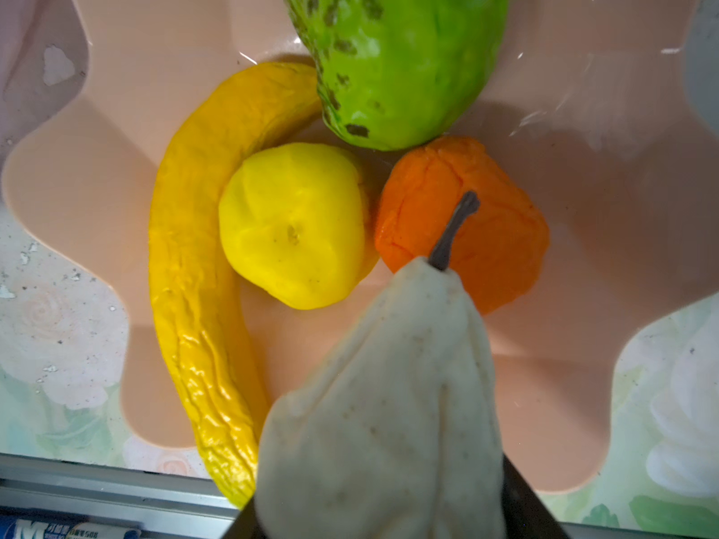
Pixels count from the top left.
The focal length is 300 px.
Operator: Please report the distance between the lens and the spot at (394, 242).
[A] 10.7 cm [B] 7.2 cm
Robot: [A] 10.7 cm
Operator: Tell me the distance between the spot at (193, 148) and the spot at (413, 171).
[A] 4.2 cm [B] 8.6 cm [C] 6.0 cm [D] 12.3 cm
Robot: [B] 8.6 cm
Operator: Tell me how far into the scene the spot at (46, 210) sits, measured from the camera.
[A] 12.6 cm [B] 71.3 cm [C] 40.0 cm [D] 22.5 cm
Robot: [A] 12.6 cm
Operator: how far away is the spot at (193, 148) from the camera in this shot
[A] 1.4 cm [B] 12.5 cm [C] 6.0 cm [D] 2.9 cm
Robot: [B] 12.5 cm
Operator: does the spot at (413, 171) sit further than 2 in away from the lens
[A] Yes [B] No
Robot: [A] Yes
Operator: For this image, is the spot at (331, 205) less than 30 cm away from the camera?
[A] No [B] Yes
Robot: [B] Yes
